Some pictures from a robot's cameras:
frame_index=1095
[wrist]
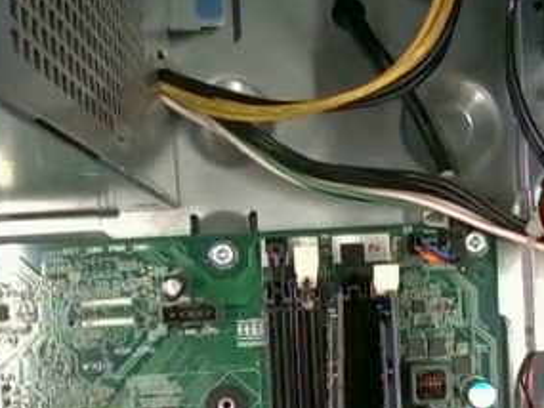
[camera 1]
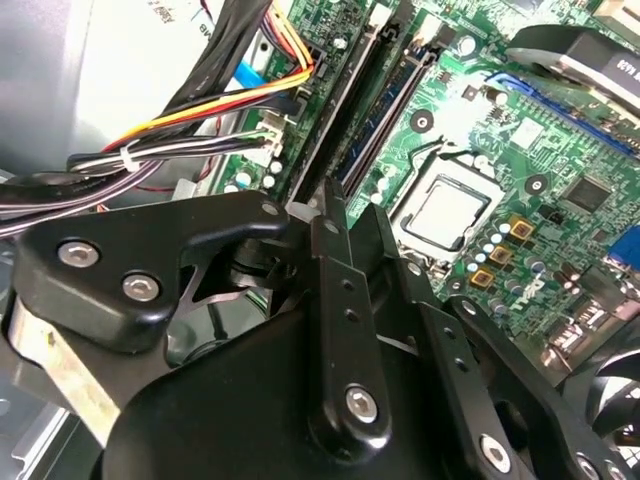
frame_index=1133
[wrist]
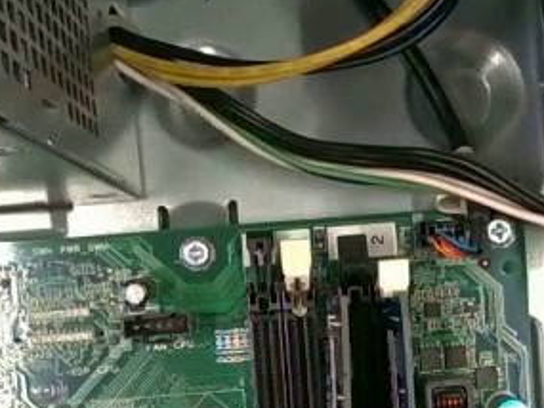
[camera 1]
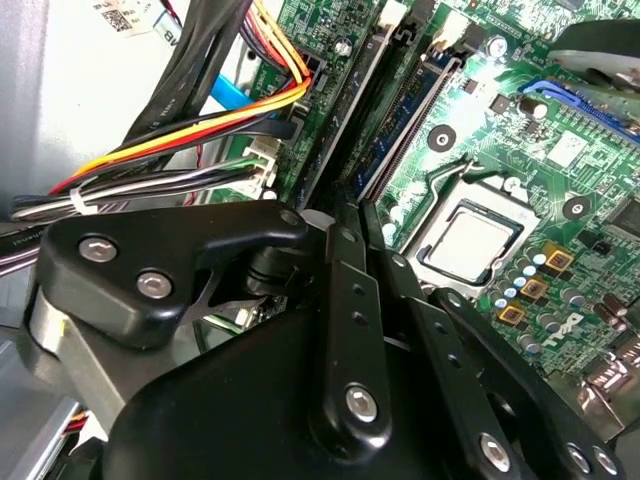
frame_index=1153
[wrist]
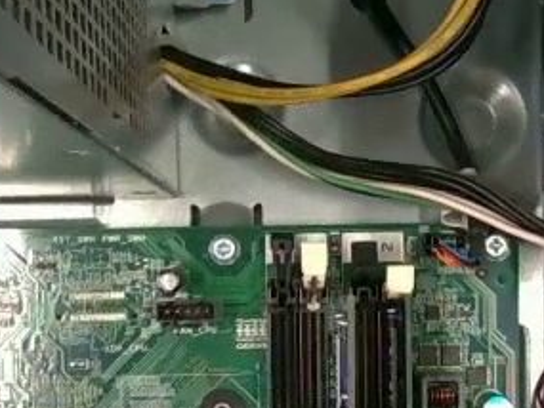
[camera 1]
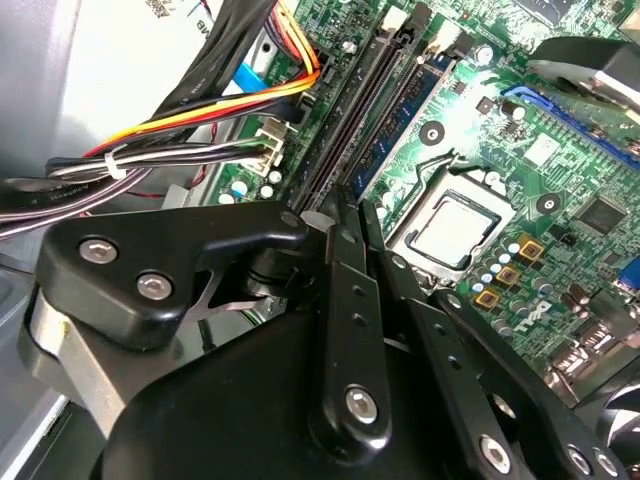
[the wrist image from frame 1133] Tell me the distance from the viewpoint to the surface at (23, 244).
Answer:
18.6 cm
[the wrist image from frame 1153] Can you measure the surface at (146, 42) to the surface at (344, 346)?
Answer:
8.5 cm
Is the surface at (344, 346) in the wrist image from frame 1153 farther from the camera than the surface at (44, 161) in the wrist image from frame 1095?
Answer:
yes
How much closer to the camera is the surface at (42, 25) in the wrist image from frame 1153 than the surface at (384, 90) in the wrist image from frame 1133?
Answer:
9.2 cm
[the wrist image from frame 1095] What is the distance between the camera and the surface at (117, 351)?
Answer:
21.8 cm
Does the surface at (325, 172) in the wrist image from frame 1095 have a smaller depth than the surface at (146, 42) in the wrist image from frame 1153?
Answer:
no
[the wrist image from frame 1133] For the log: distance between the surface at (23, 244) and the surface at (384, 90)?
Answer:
9.7 cm
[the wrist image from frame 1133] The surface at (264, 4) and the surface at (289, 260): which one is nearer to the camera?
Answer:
the surface at (289, 260)
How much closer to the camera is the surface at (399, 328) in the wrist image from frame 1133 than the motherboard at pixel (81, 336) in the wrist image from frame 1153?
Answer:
4.2 cm
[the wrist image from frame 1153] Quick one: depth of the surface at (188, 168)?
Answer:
21.8 cm
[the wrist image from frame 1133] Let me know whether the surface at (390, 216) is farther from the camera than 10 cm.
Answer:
yes
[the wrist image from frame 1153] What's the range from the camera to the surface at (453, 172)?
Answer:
21.6 cm
